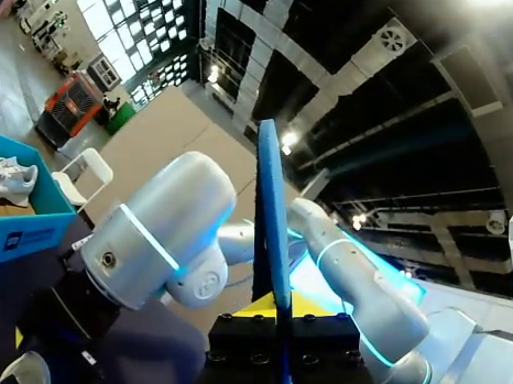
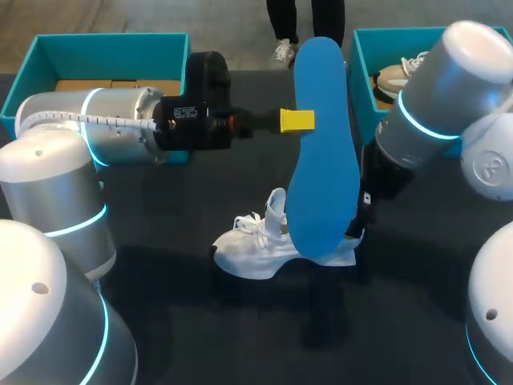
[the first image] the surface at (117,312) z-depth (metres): 0.203
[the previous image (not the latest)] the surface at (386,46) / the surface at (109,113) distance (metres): 7.061
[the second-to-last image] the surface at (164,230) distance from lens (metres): 0.217
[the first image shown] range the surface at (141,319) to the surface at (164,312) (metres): 0.188
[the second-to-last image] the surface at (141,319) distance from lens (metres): 0.630
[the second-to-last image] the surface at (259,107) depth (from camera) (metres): 7.869
